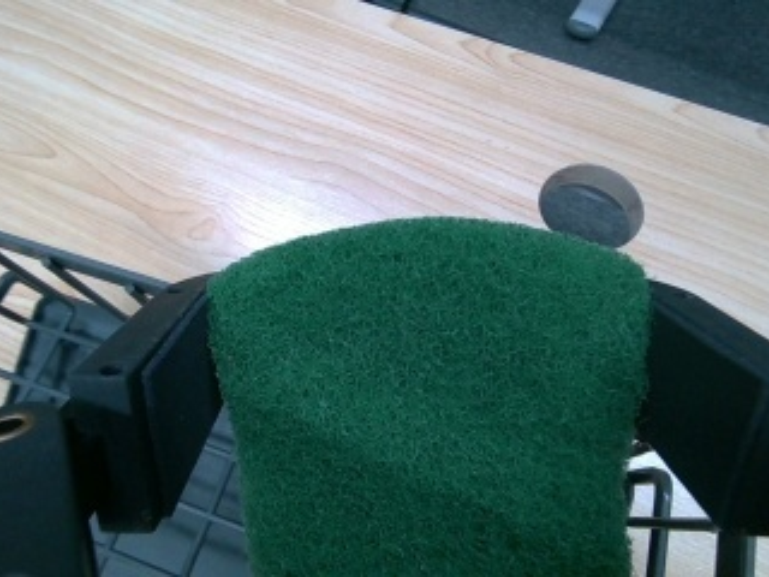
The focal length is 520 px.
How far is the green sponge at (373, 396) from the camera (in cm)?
8.3
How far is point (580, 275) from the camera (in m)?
0.081
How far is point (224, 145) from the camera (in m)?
0.285
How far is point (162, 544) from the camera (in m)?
0.187
